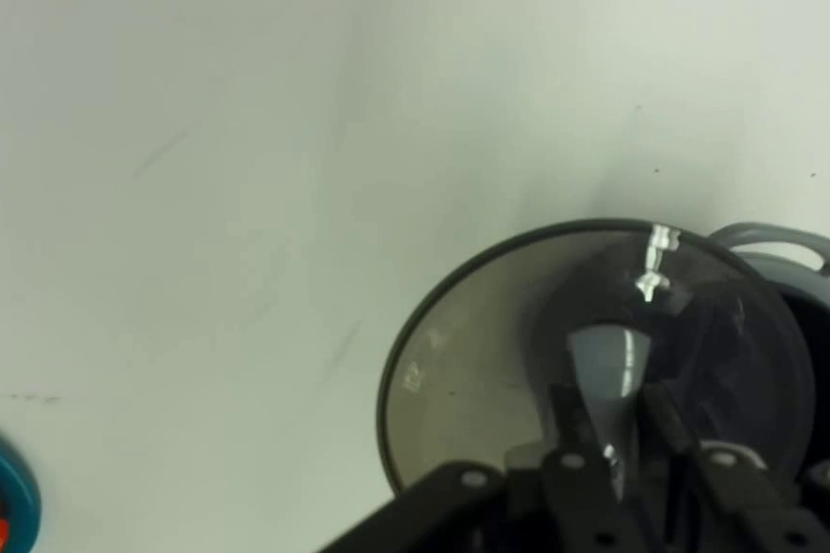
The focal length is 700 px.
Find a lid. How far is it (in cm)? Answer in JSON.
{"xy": [606, 307], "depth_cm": 17.8}
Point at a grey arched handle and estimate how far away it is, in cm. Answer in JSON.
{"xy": [823, 283], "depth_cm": 22.9}
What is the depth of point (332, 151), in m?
0.274
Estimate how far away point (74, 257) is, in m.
0.283
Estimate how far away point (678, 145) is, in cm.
28.2
